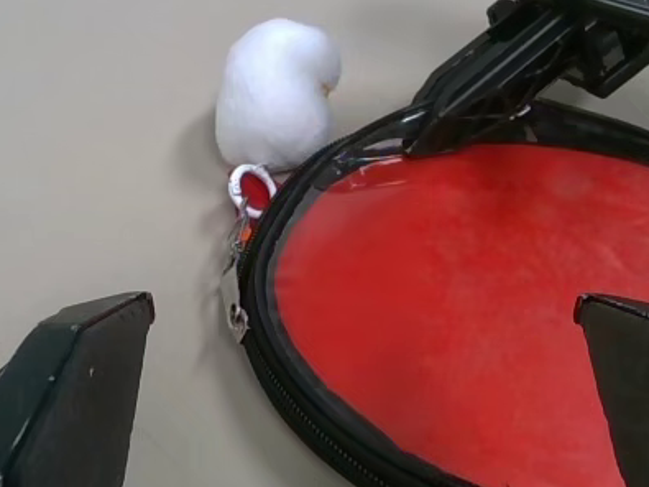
Which one is more distant from the lens: the spot at (603, 0) or the spot at (327, 43)? Answer in a sentence.
The spot at (327, 43) lies farther out.
Which has more distance from the camera: the spot at (428, 392) or the spot at (94, 328)? Tell me briefly.
The spot at (428, 392), by depth.
Would you say the spot at (388, 278) lies more than 9.7 centimeters from where the camera is?
Yep.
What distance is there between the spot at (428, 392) and the spot at (276, 310)? Tell me briefly.
Approximately 5.3 centimeters.
Determine whether the spot at (276, 310) is located at a distance greater than 9 centimeters from the camera.
Yep.
Distance, the spot at (304, 379) to the spot at (388, 278)? Tell me briefly.
Best guess: 4.8 centimeters.
